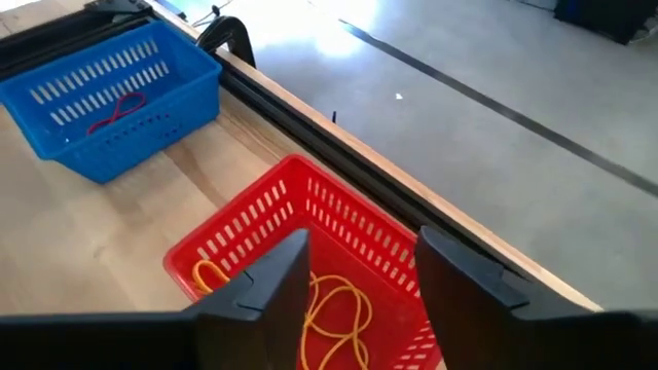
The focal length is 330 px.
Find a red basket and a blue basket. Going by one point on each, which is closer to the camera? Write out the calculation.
Red basket: at (295, 199), depth ≈ 26.3 cm
Blue basket: at (63, 97), depth ≈ 30.8 cm
Comparison: 26.3 < 30.8
Answer: red basket
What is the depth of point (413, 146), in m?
1.523
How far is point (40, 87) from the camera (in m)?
0.293
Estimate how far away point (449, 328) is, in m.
0.080
